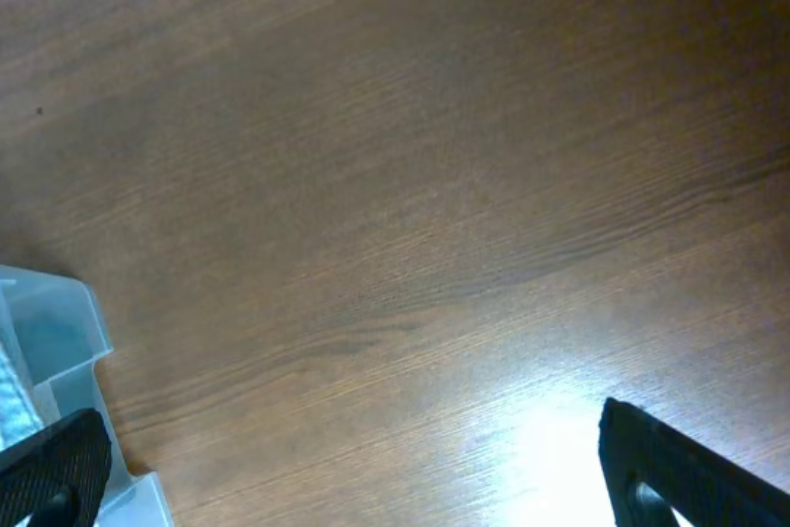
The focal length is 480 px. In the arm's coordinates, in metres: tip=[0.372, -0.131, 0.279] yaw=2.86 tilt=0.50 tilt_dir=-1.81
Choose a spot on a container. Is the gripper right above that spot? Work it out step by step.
Container: at (40, 305)
Where the gripper would land: (344, 329)
Error right in the picture: about -0.197 m
Error up in the picture: about 0.019 m
Picture right, in the arm's axes = (cos(yaw), sin(yaw)) = (cos(2.86), sin(2.86)) = (-0.961, 0.278)
Picture up, in the arm's axes = (-sin(yaw), cos(yaw)) = (-0.278, -0.961)
Move = error right * picture right + error up * picture up = -0.197 * (-0.961, 0.278) + 0.019 * (-0.278, -0.961) = (0.184, -0.073) m
New position = tip + move = (0.372, -0.131) + (0.184, -0.073) = (0.556, -0.204) m
Distance to move = sqrt(0.184^2 + (-0.073)^2) = 0.198 m
Lined up (within 0.02 m)? 0.198 >= 0.02, so no
